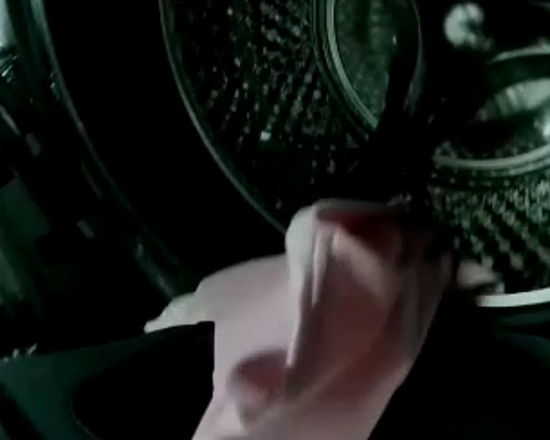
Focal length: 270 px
Q: Give me the range from the camera to the point at 541,134. [mm] Tell me briefly.
A: Approximately 287 mm.
Q: Guess how far the point at 511,152 is from the lens. [mm] Tell me briefly.
A: That's 334 mm.
Q: Estimate how far from the lens the point at 473,118 is. [mm] Tell me briefly.
A: Close to 356 mm.
